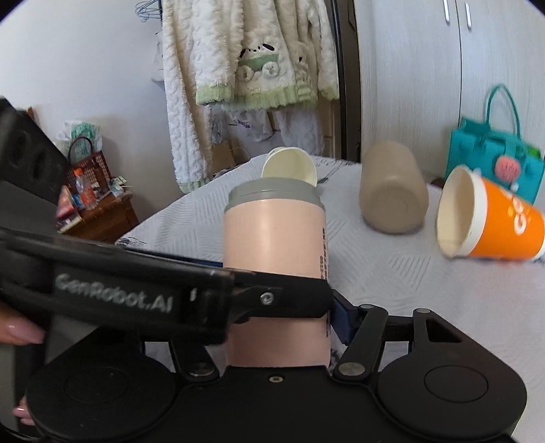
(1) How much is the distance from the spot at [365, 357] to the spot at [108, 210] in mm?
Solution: 1053
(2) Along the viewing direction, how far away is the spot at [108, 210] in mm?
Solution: 860
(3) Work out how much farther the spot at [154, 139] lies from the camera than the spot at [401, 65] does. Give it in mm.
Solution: 633
